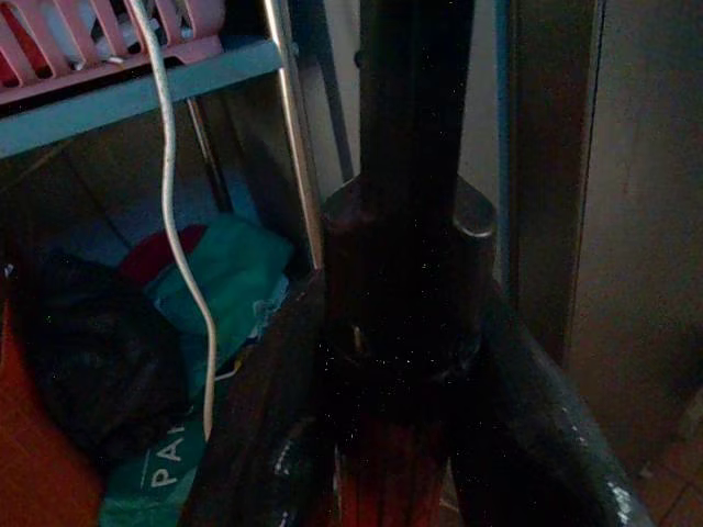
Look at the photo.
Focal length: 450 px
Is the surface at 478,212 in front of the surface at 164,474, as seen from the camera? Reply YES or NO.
YES.

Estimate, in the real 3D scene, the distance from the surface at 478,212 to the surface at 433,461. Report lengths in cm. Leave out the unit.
4.1

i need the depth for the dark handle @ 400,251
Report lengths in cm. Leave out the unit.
5.6

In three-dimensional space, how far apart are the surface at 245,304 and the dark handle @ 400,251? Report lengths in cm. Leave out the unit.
51.8

